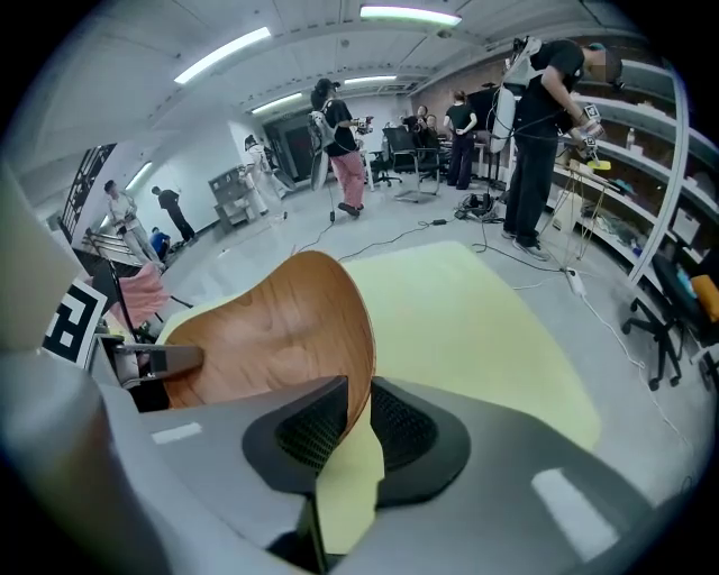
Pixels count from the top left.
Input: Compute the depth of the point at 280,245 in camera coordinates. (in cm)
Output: I'd say 178 centimetres.
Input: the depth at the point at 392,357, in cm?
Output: It's about 23 centimetres away.
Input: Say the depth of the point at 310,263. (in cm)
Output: Depth: 22 centimetres.
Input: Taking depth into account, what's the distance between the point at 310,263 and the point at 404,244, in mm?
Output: 1163 millimetres
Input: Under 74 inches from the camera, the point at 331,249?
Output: Yes
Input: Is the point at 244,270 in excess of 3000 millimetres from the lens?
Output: No
